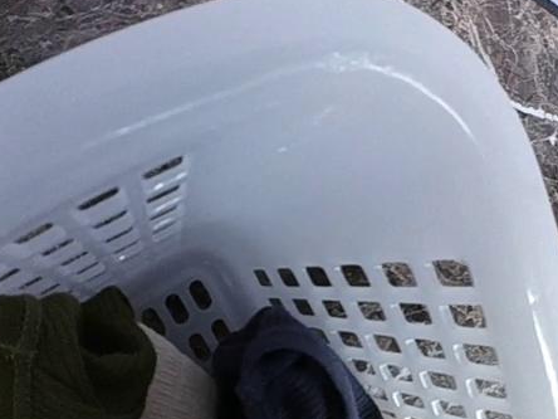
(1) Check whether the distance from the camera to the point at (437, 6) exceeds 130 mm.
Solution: yes
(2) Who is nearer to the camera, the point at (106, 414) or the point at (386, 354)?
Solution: point at (106, 414)
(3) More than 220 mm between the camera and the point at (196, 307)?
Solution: no
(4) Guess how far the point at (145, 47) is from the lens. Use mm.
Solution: 45
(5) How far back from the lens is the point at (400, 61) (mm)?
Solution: 57
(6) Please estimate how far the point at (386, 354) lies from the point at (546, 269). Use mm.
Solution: 50
